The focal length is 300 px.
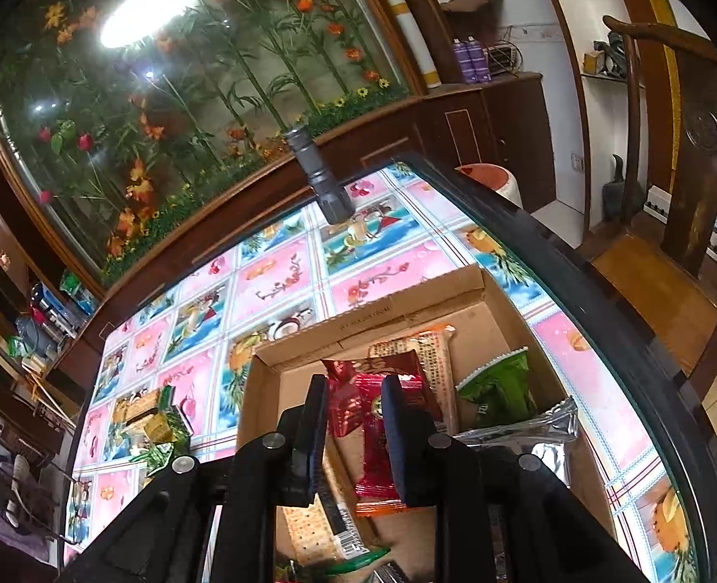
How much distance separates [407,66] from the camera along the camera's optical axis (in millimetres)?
992

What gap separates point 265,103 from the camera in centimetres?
102.2

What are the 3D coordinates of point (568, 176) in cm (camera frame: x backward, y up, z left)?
(-117.8, 60.6, -108.6)

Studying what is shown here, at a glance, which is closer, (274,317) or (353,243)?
(274,317)

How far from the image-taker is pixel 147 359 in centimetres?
41.4

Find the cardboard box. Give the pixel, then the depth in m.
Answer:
(495, 311), 0.209 m

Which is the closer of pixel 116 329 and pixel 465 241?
pixel 465 241

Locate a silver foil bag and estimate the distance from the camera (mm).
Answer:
(541,432), 111 mm

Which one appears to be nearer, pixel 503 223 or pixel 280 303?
pixel 503 223

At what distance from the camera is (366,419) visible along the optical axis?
0.143m

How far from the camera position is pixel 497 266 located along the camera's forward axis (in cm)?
25.5

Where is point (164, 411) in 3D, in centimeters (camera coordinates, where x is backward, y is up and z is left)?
(-26.1, -13.0, 21.6)

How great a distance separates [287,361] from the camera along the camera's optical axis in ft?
0.838

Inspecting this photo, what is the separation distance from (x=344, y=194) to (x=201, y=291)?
294mm

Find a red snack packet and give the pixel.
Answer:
(371, 437)

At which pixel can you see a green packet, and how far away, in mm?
(500,389), 148 mm

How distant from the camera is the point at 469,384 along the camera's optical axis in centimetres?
15.7

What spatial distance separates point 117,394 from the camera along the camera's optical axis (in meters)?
0.381

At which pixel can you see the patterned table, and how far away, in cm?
[279, 272], 40.4 cm

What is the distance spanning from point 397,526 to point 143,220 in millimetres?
1435

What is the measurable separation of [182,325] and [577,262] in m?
0.540

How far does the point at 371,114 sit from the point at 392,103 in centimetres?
11.6
